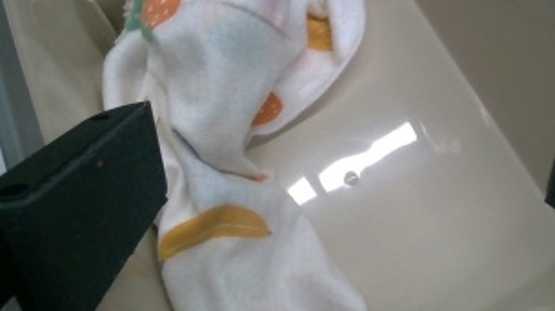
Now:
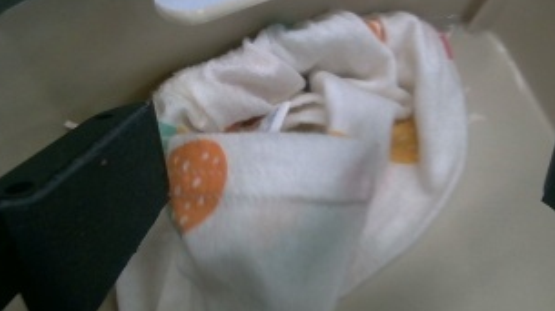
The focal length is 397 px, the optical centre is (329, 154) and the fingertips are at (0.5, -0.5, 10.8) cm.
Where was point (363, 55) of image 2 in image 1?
out of view
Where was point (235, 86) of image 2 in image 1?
out of view
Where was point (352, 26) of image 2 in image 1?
out of view
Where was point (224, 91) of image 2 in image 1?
out of view
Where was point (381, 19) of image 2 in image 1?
out of view
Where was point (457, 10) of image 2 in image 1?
out of view
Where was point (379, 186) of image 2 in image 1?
[303, 63]
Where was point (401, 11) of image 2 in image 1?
out of view
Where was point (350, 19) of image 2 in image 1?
out of view
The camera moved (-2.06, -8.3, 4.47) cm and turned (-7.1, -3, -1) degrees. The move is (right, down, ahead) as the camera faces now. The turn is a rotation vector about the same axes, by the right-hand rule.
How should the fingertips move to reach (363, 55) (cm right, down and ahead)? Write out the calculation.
In image 1: out of view, so can't triangulate
Depth by eye ≈ 13.4 cm
Right of the camera = (x - centre x) × depth / focal length = (363 - 329) × 13.4 / 397 = 1.1 cm
Down from the camera = (y - centre y) × depth / focal length = (55 - 154) × 13.4 / 397 = -3.3 cm
Offset = (right, down, depth) - fingertips = (1.1, -3.3, 13.4) - (0.5, -0.5, 10.8) = (0.6, -2.8, 2.6) cm
If I closed now, would that point be between the fingertips? no
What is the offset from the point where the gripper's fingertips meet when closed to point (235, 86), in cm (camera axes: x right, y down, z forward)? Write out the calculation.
In image 1: out of view, so can't triangulate
Depth by eye ≈ 11.6 cm
Right of the camera = (x - centre x) × depth / focal length = (235 - 329) × 11.6 / 397 = -2.7 cm
Down from the camera = (y - centre y) × depth / focal length = (86 - 154) × 11.6 / 397 = -2.0 cm
Offset = (right, down, depth) - fingertips = (-2.7, -2.0, 11.6) - (0.5, -0.5, 10.8) = (-3.2, -1.5, 0.8) cm
If I closed now, would that point be between the fingertips? maybe
